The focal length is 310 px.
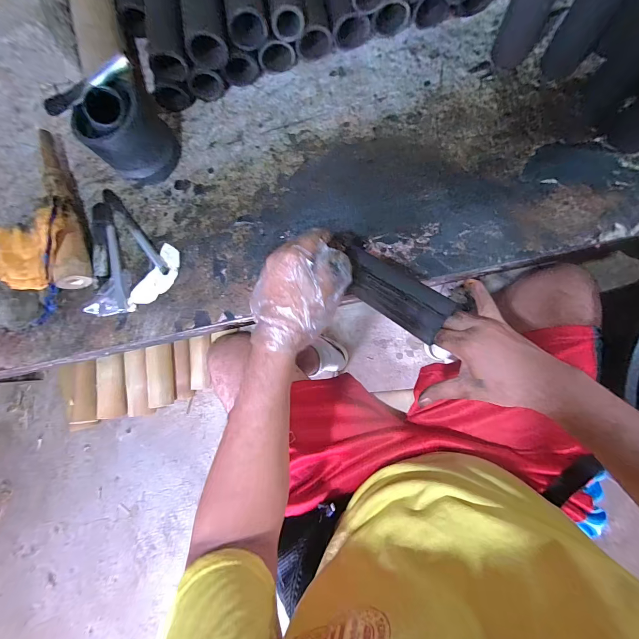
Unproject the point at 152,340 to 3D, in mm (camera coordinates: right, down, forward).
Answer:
(-262, 33, 491)

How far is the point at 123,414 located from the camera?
1022 mm

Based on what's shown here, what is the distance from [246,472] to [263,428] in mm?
45

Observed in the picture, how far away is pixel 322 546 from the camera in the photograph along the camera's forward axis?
0.393 meters

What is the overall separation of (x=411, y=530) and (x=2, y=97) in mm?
951

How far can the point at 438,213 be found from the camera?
443mm

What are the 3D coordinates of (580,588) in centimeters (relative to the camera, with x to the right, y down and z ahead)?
(17.0, 17.6, 20.4)

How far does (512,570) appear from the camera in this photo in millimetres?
235

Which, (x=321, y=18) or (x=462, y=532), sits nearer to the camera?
(x=462, y=532)

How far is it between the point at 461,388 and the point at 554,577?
0.158 meters

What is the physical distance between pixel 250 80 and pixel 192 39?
0.105 metres

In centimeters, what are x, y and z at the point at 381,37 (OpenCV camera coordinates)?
(9.6, -43.4, 48.1)

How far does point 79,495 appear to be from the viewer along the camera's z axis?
3.432 ft

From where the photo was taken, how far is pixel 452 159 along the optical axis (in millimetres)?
447

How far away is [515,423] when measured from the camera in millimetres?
426

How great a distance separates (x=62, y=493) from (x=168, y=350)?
2.101 feet

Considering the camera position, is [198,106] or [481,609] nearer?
[481,609]

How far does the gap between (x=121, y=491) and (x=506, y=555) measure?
118.3 centimetres

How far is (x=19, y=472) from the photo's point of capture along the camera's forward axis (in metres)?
1.085

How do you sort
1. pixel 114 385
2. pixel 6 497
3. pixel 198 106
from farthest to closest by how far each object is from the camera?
pixel 6 497 > pixel 114 385 > pixel 198 106

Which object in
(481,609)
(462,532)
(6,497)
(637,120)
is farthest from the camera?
(6,497)

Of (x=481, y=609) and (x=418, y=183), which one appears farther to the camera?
(x=418, y=183)

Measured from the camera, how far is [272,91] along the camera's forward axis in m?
0.501
